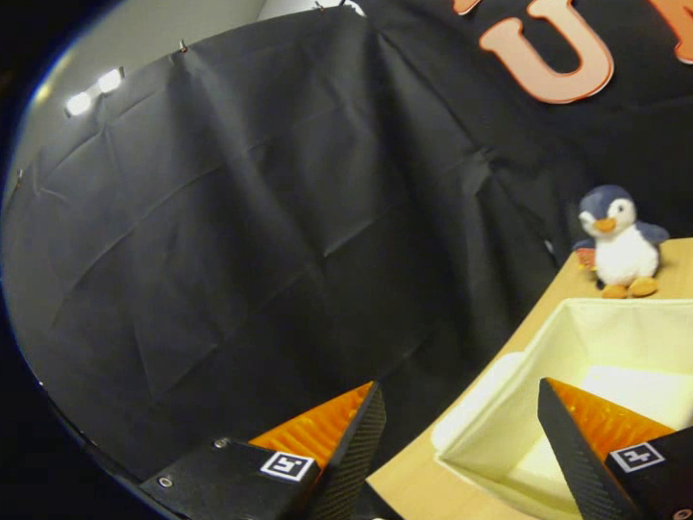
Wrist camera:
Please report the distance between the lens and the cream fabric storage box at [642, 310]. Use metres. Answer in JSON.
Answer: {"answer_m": 0.216}
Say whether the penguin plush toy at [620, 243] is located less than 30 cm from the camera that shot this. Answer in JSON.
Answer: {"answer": false}
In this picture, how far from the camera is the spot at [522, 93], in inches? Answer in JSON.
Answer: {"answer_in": 24.1}
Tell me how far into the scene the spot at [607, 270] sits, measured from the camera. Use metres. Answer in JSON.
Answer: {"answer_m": 0.419}
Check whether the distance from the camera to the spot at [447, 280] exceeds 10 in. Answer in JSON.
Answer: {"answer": true}
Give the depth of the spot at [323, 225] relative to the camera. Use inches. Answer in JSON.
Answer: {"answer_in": 32.8}
